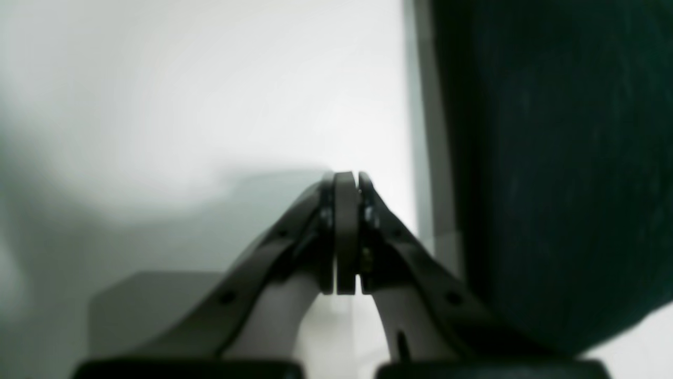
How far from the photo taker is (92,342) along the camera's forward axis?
0.361 feet

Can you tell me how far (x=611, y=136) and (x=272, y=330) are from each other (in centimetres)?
18.4

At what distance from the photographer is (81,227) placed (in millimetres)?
112

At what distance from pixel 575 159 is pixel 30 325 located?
0.251m

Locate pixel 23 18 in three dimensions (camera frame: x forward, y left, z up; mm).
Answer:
(113, 130, 71)

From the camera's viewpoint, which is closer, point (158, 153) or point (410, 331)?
point (410, 331)

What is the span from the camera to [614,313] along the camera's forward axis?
0.139m

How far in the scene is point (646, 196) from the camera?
143 millimetres

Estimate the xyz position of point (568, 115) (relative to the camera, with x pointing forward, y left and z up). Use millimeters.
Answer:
(144, -115, 39)

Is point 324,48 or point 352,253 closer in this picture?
point 352,253

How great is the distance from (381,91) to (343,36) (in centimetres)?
3.1

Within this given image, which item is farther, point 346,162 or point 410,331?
point 346,162

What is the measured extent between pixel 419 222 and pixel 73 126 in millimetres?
149

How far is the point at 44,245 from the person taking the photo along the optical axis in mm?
110

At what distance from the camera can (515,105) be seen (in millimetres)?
141

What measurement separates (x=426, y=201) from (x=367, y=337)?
0.219 ft

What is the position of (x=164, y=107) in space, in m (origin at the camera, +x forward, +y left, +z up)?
(0.118, 0.074, 0.035)

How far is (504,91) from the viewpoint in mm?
140

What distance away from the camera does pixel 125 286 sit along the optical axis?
0.370ft

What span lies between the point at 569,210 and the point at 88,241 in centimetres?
21.7

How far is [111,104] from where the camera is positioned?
0.375 feet
